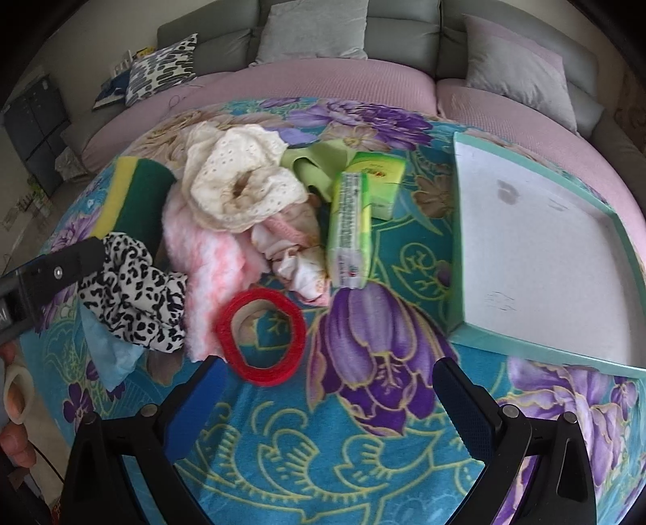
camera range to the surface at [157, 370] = 5 inches
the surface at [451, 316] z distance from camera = 5 inches
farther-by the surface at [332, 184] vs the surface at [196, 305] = 2 inches
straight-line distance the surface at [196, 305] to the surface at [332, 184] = 5 inches
